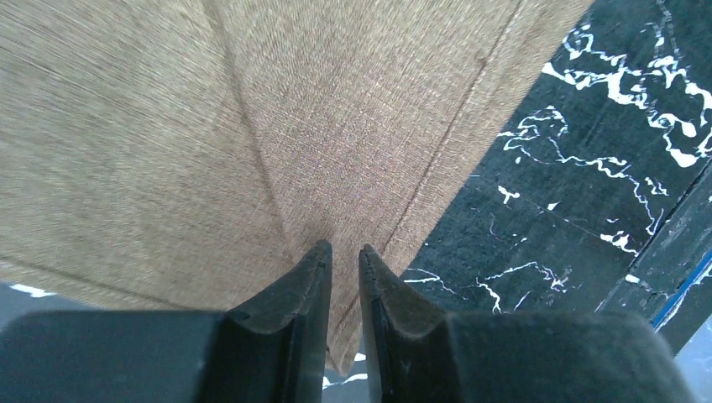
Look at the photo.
By my estimate, the surface at (244, 89) is 5.7 in from the camera.
distance from the surface at (350, 106) to the surface at (244, 89) is roughly 1.7 in
The range from the camera to the surface at (243, 223) is 6.6 in.
A straight line from the surface at (291, 131) to the surface at (212, 106) would be 1.3 in long.
In the real scene, the surface at (111, 151) and the surface at (416, 25) are separated by 5.3 in, point to point.
From where the picture was taken, the surface at (111, 151) is about 5.6 in away.
Along the camera's viewing axis, the surface at (350, 106) is 6.1 in out.
